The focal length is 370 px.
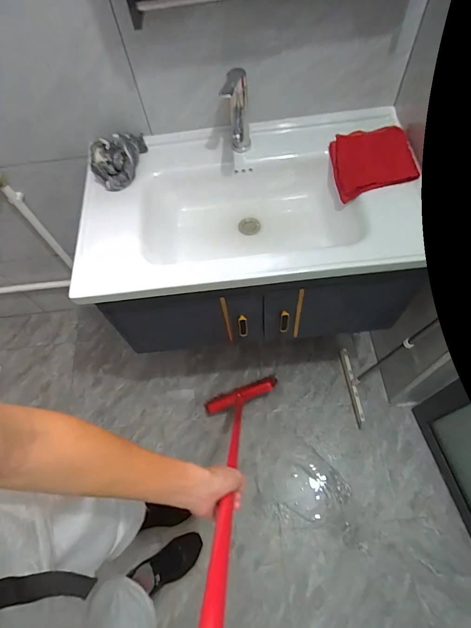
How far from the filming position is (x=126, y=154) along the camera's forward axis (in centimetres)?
89.1

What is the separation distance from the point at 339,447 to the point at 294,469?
0.19 meters

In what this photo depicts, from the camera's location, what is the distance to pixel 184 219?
99.7cm

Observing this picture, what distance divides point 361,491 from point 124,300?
1043mm

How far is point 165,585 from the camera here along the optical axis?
1.15 metres

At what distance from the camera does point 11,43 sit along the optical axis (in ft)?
2.62

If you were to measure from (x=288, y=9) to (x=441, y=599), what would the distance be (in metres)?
1.59

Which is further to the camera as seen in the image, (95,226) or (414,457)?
(414,457)

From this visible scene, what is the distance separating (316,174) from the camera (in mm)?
935

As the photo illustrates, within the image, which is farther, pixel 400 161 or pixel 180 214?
pixel 180 214

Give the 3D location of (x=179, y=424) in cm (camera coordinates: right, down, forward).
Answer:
(-21.7, 42.8, 141.9)

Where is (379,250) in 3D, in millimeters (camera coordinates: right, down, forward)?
(305, -135, 772)

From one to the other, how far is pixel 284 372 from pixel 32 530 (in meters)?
1.13

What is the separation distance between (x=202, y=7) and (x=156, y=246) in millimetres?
517

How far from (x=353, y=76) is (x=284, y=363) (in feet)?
3.27

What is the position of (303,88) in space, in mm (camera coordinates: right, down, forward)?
(170, -563, 916)

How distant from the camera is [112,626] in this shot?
0.58 meters

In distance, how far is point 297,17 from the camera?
0.72 metres

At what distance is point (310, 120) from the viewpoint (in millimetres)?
949

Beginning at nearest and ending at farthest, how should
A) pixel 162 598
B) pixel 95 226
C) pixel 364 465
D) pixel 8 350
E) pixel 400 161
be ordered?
pixel 400 161 → pixel 95 226 → pixel 162 598 → pixel 364 465 → pixel 8 350

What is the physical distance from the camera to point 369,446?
1327 mm

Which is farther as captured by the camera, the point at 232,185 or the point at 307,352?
the point at 307,352

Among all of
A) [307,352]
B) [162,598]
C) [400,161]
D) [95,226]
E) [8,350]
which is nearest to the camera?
[400,161]
